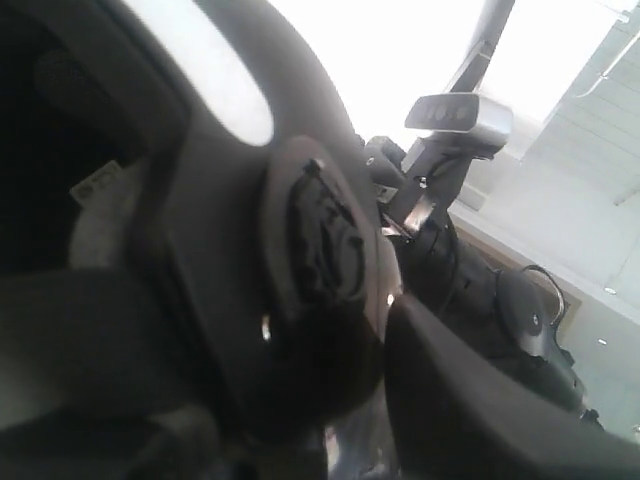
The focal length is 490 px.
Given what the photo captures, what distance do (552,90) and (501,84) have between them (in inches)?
11.23

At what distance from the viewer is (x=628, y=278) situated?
4.222 metres

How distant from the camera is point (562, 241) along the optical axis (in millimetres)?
4503

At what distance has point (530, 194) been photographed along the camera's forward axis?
449.7 cm

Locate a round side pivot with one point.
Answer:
[321,240]

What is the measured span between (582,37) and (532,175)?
6.871 feet

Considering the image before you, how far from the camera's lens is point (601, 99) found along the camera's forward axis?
12.002ft

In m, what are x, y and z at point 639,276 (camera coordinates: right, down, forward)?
(2.709, 0.497, 4.198)

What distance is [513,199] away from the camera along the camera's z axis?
15.003 ft

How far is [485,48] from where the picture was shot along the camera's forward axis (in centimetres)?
304.5

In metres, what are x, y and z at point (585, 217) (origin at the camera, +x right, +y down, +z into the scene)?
(2.354, -0.001, 4.382)

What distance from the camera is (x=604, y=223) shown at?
432.1 centimetres

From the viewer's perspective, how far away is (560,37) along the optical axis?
2.578 meters
